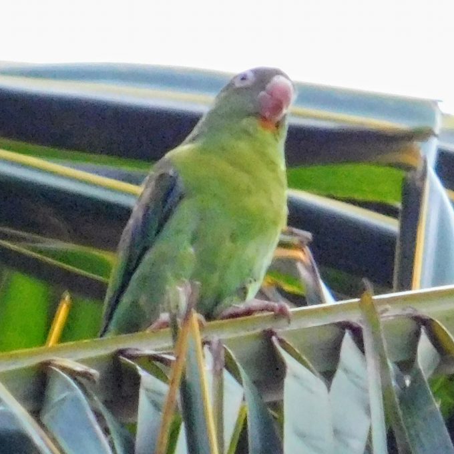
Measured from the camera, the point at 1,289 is 68.7 centimeters away.
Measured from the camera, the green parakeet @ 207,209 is 72.5 centimeters away.
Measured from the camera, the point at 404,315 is 48.9 centimeters away.
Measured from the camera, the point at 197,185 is 73.7 centimeters away.
